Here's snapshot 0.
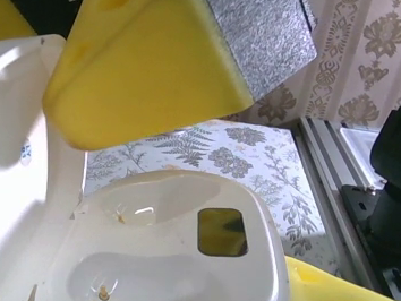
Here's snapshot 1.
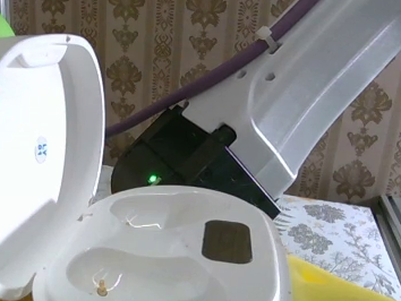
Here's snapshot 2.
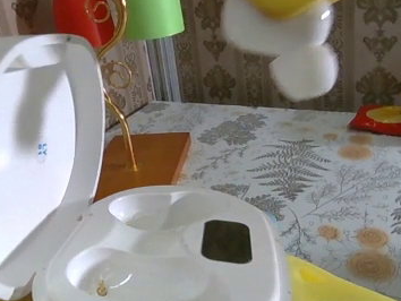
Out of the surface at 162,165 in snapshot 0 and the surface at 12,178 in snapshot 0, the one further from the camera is the surface at 162,165 in snapshot 0.
